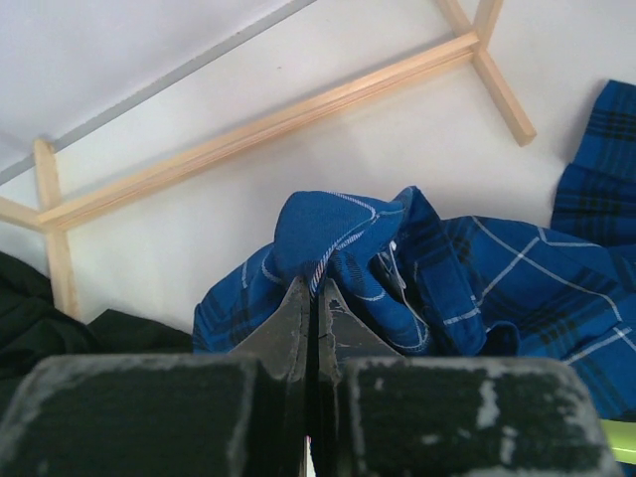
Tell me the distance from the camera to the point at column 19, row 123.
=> The point at column 19, row 123 sits about 534 mm away.
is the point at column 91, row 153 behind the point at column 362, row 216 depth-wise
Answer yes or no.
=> Yes
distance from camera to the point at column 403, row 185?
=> Its depth is about 463 mm.
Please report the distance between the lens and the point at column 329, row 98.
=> 475 mm or so.
